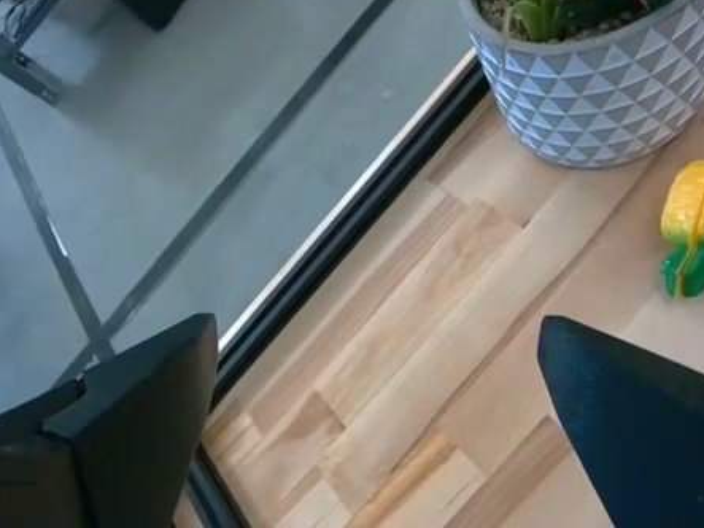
### Down or up — which way should the gripper shift in the frame to retreat from the white plant pot at (599, 96)?
Down.

### Sideways direction to move the gripper toward the white plant pot at (599, 96)?
Right.

### Does a 15 cm forward stroke of the gripper carry the fingertips past the white plant pot at (599, 96)?
No.

